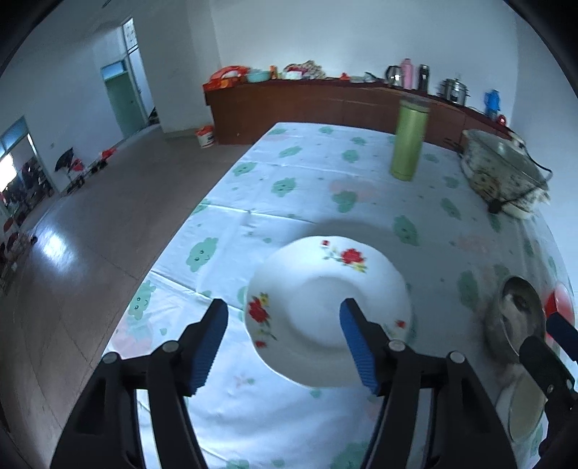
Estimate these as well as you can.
From the camera, how far is the cloud-print cloth @ column 274, row 202?
A: 0.184 meters
B: 0.400 meters

B

Could you figure out which of the white flowered plate @ column 327, row 310 and the spot at pixel column 202, row 172 is farther away?
A: the white flowered plate @ column 327, row 310
B: the spot at pixel column 202, row 172

B

How far does the spot at pixel column 181, row 115 lie from the point of view of this shot?
A: 9.798 meters
B: 2.867 meters
C: 6.504 meters
D: 4.318 meters

B

depth of the spot at pixel column 365, row 153
A: 0.271 meters
B: 0.505 meters

B

The spot at pixel column 215, row 189 is how far from the camera?
A: 0.314 meters
B: 0.449 meters
C: 0.220 meters

B

Distance of the spot at pixel column 261, row 395 from the lens?
A: 0.199 meters
B: 0.136 meters

A

Work out how far the spot at pixel column 230, row 102 is from the camera's viewpoint.
A: 1.005 meters
B: 2.119 meters

B

How far from the camera would you say the spot at pixel column 337, row 119 is?
A: 1.265 meters
B: 1.916 meters

B

